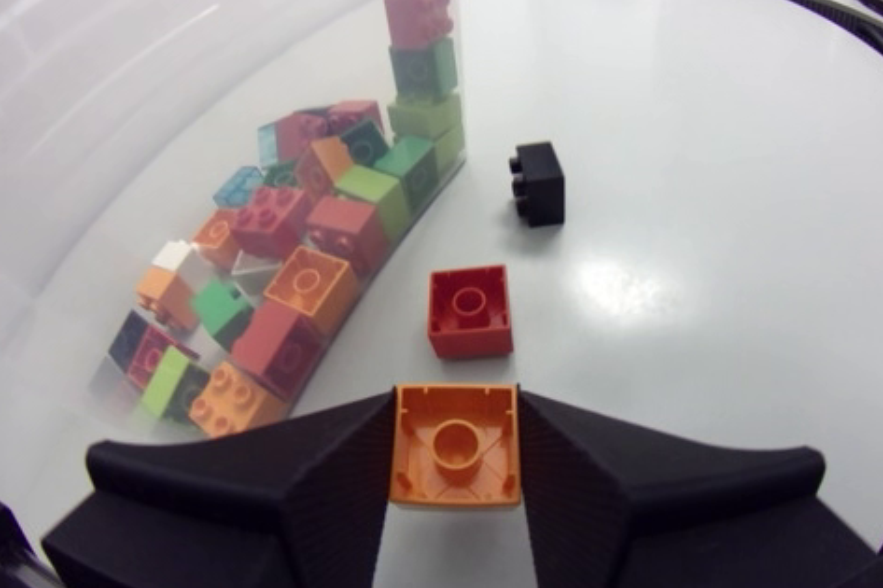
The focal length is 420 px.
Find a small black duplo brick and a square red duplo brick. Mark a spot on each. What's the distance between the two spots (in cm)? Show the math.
Small black duplo brick: pixel (540, 182), depth ≈ 18.9 cm
Square red duplo brick: pixel (471, 310), depth ≈ 17.4 cm
Difference in the image plane ≈ 6.7 cm
Depth difference = 18.9 - 17.4 = 1.5 cm
Straight-line distance = √(difference in the image plane² + depth difference²) = √(6.7² + 1.5²) = 6.9 cm
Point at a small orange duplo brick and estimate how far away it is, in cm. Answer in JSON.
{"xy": [456, 445], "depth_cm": 9.9}
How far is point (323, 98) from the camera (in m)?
0.133
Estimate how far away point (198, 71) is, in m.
0.084
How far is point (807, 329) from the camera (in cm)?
14.7
